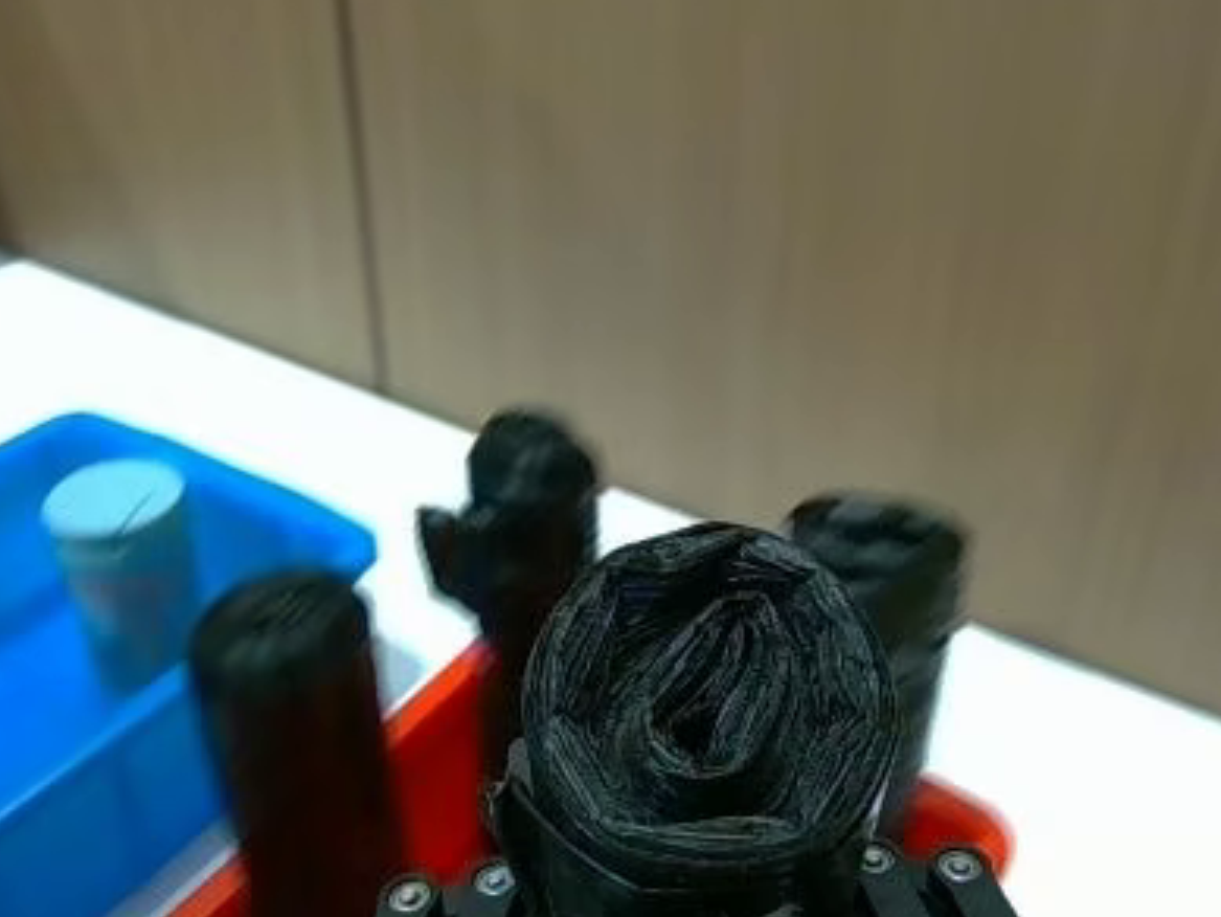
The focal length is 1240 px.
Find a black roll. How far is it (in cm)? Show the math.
Pixel: (685, 808)
Edge pixels: (526, 725), (871, 818)
Apparent size = sqrt((871 - 526)**2 + (818 - 725)**2) = 357 px
Real size ~ 4.2 cm
Depth = focal length * real size / apparent size = 1240 * 4.2 / 357 = 14.6 cm
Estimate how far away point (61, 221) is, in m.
0.770
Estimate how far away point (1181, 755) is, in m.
0.459
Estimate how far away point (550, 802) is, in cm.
14.5
